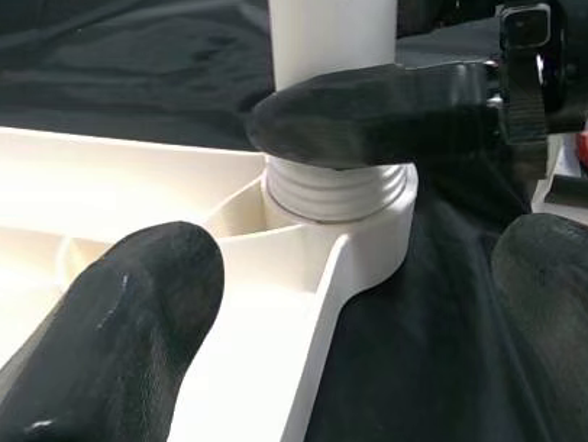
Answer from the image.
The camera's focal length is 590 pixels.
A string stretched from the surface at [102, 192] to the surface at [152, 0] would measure 6.9 inches.
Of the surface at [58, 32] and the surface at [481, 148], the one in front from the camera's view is the surface at [481, 148].
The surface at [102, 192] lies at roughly 8.6 inches from the camera.
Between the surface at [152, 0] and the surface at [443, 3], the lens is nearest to the surface at [443, 3].
